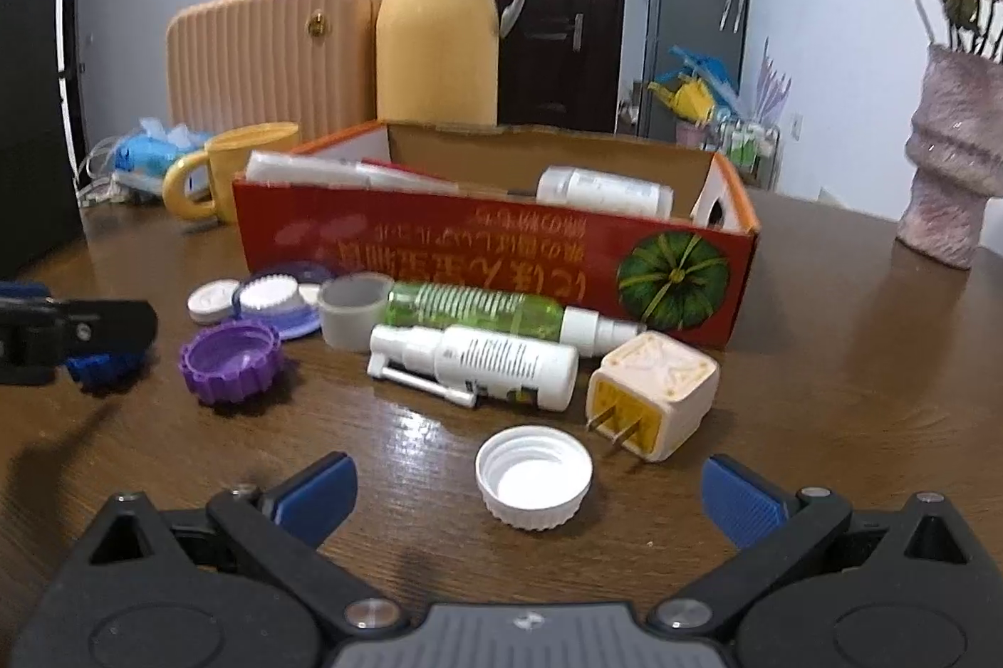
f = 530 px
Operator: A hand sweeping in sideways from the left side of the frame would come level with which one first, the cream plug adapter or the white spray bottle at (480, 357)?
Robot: the white spray bottle
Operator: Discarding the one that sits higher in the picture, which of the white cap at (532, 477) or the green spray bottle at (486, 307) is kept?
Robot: the white cap
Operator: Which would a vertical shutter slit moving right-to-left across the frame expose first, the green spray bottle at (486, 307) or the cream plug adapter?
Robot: the cream plug adapter
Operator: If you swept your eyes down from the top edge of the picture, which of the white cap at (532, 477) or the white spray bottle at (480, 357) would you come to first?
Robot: the white spray bottle
